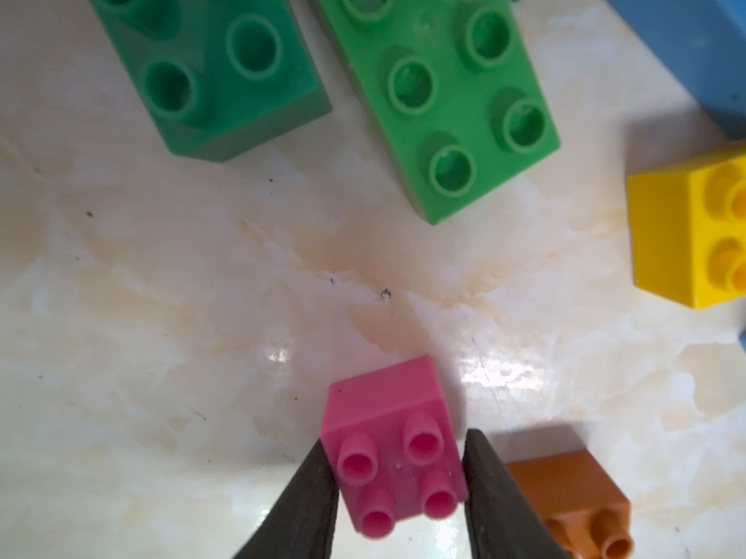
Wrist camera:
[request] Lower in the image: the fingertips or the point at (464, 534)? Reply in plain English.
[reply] The point at (464, 534) is lower in the image.
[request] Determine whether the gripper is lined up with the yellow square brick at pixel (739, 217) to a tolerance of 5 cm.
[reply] nope
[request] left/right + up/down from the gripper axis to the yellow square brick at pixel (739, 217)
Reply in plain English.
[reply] It's 7.6 cm right and 6.7 cm up in the gripper's frame.
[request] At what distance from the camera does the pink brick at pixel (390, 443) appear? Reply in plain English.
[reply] About 7.6 cm from the camera.
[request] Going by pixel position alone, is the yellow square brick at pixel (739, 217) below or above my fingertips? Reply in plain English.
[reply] In the picture, the yellow square brick at pixel (739, 217) is above the fingertips.
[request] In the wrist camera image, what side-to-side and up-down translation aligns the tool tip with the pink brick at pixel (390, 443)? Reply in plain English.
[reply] I'd say 0.2 cm left and 1.9 cm up.
